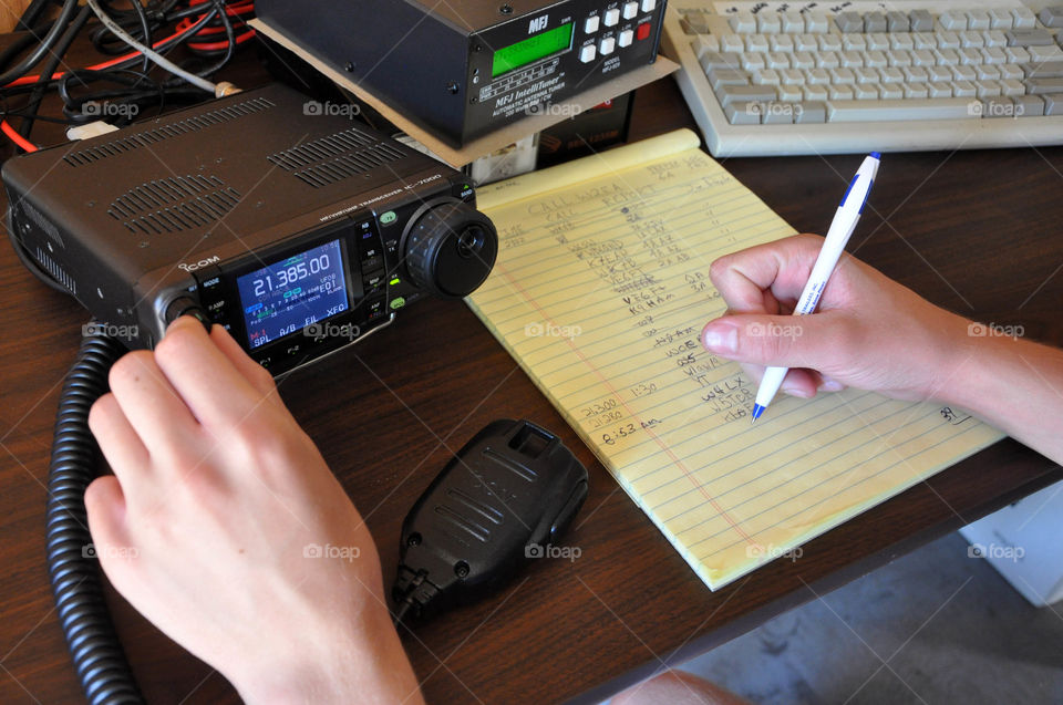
The true width of the ruled yellow paper near (658, 379) is 17.8 centimetres.
From the image, the width of the blue and white pen near (824, 265) is estimated at 0.9 centimetres.
Measured along its longest side, the blue and white pen near (824, 265) is about 15.7 centimetres.
Measured end to end, the keyboard key near (897, 110) is approximately 9.9 centimetres.
